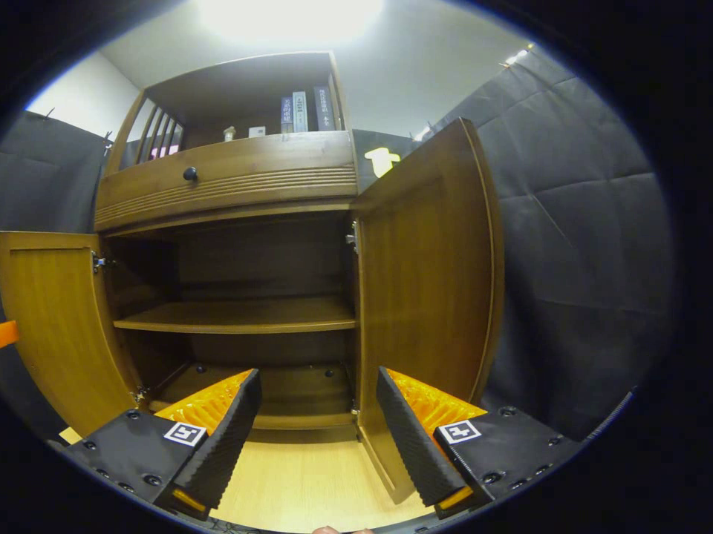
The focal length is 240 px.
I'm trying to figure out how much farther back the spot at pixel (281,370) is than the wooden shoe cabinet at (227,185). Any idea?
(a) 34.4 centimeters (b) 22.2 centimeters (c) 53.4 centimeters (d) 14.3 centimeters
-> (a) 34.4 centimeters
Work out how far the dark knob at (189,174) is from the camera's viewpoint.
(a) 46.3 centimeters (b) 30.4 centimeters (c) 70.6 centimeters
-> (b) 30.4 centimeters
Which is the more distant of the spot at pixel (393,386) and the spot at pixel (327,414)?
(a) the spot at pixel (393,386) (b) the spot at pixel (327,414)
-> (b) the spot at pixel (327,414)
